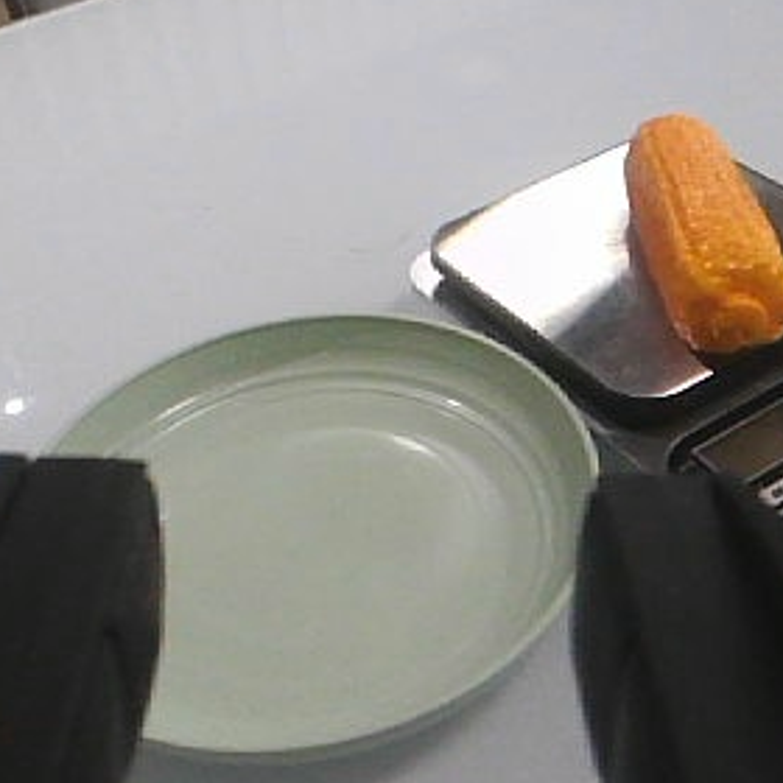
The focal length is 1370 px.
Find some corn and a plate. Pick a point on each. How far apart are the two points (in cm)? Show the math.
Corn: pixel (722, 275), depth ≈ 45.5 cm
Plate: pixel (376, 479), depth ≈ 48.7 cm
Offset across the image ≈ 13.6 cm
Depth offset = 48.7 − 45.5 = 3.2 cm
Straight-line distance = √(offset across the image² + depth offset²) = √(13.6² + 3.2²) = 14.0 cm
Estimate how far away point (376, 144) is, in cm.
70.9
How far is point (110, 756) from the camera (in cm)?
9.5
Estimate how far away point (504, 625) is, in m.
0.421
